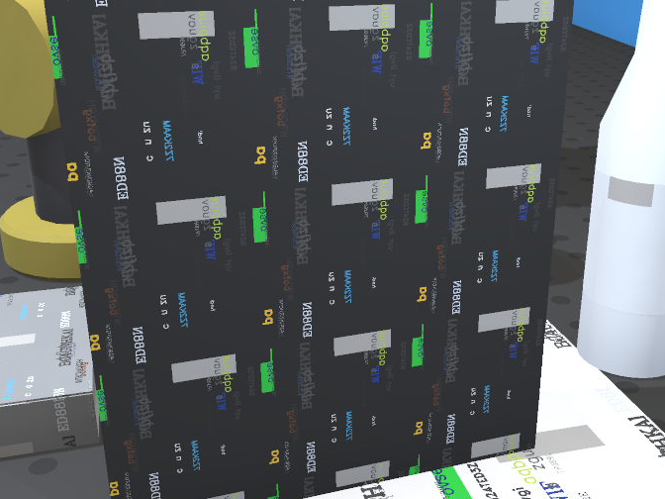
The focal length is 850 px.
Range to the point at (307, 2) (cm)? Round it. 31
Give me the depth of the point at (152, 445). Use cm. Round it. 35
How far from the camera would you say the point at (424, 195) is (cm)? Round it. 35
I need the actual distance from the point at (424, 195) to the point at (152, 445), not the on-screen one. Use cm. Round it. 15
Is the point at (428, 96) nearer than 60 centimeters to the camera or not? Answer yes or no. Yes.
